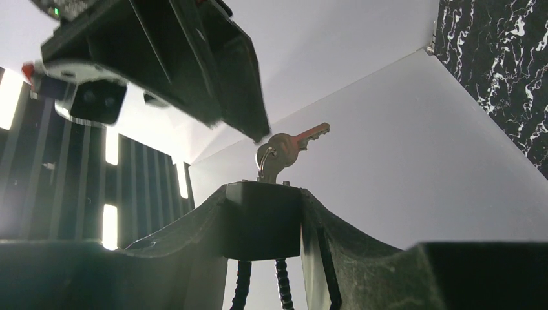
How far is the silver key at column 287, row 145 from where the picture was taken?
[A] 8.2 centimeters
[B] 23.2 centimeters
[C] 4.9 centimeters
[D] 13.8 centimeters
D
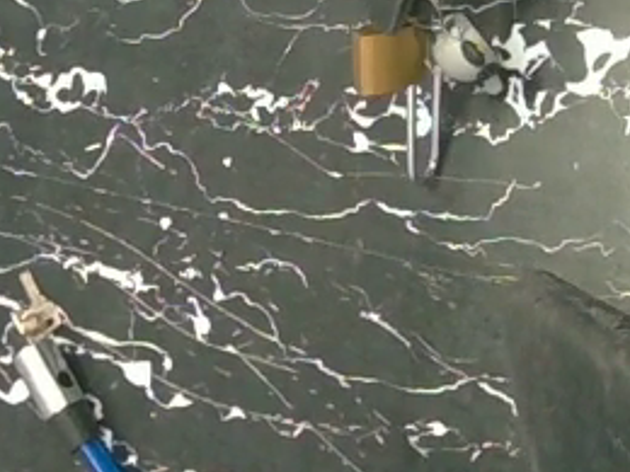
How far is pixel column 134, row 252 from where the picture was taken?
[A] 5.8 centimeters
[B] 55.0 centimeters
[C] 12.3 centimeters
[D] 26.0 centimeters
B
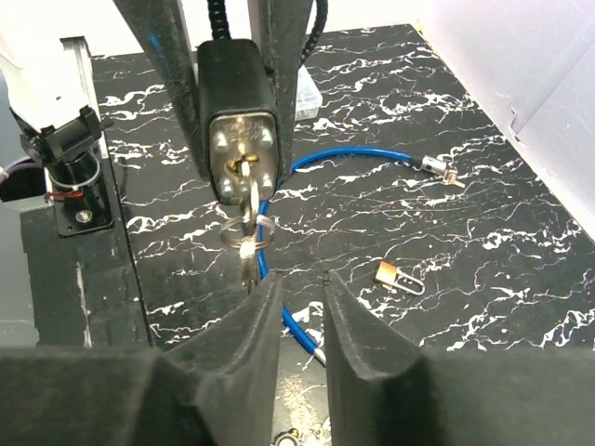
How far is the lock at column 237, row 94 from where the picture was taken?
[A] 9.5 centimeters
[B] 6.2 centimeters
A
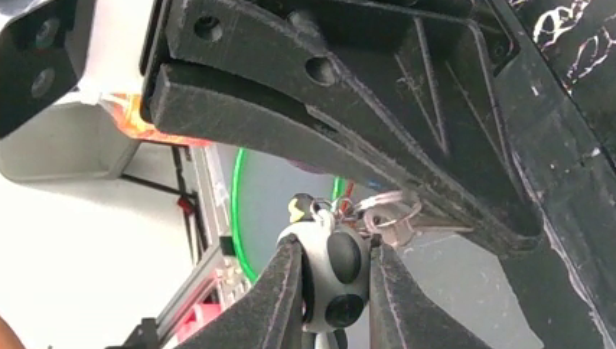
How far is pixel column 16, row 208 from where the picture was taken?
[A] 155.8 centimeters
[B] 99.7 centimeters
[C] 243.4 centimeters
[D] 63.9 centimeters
C
